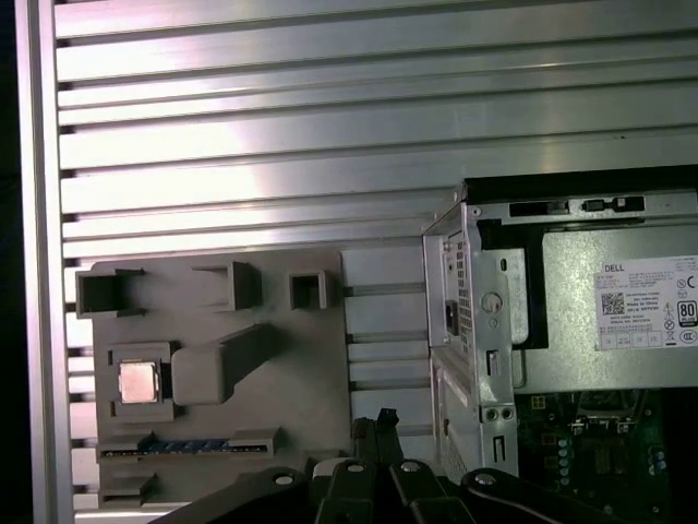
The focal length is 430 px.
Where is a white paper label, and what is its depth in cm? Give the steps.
Position in the image: (648, 295)
Edges: (645, 259), (649, 347)
Apparent size = √((649 − 645)² + (347 − 259)²) = 88 px
Actual size ≈ 4.2 cm
Depth = focal length × actual size / apparent size = 430 × 4.2 / 88 = 20.5 cm
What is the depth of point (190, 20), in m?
0.382
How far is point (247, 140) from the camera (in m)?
0.378
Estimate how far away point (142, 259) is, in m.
0.376
